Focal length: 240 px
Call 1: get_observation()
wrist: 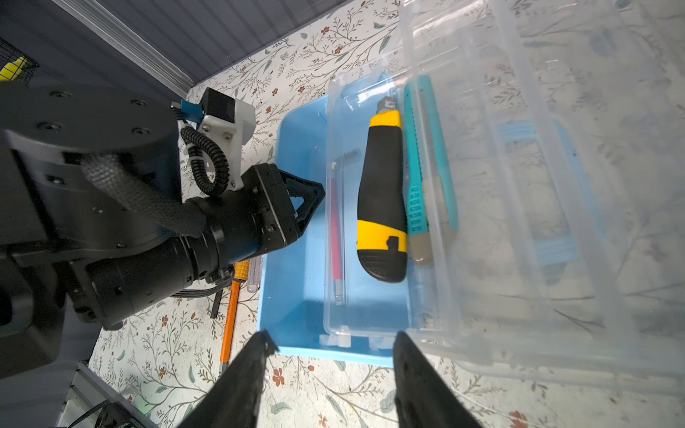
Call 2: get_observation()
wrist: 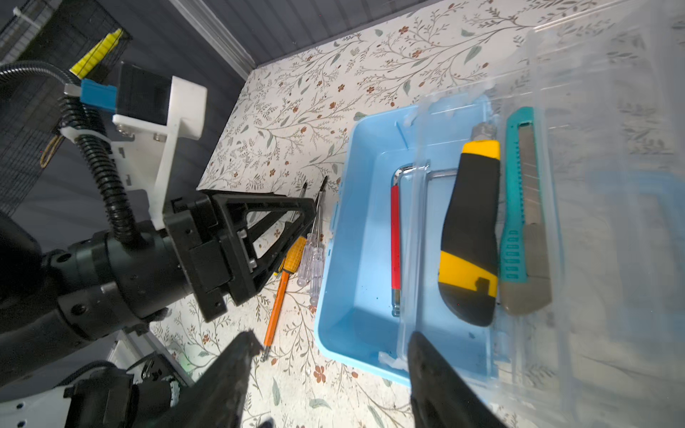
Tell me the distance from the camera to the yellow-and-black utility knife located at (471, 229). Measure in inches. approx. 7.3 inches
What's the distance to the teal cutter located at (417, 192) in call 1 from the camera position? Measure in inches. approx. 7.2 inches
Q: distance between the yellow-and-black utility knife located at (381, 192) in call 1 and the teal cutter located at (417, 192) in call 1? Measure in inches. approx. 1.1 inches
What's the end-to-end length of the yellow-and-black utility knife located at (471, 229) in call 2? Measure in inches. approx. 5.6 inches
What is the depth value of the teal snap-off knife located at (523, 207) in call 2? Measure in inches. approx. 7.0 inches
